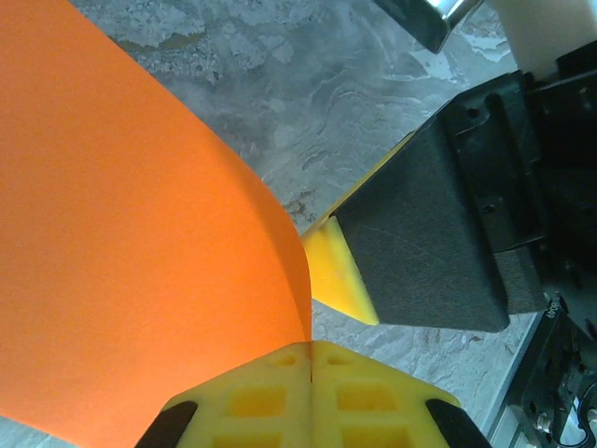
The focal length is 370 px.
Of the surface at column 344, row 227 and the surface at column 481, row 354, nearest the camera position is the surface at column 344, row 227.
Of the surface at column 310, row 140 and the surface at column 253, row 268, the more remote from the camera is the surface at column 310, row 140.
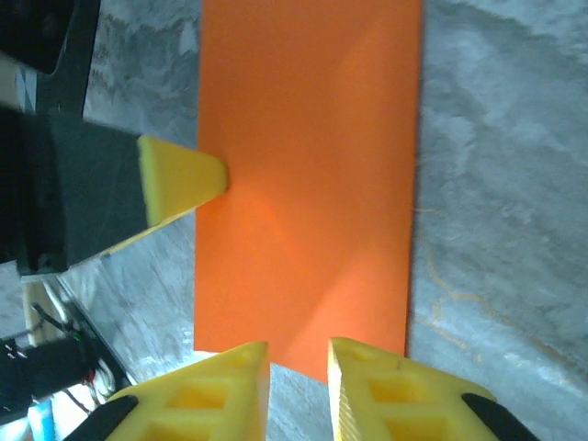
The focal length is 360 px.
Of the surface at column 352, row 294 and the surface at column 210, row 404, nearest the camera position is the surface at column 210, row 404.
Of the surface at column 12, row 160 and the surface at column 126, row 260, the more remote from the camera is the surface at column 126, row 260.
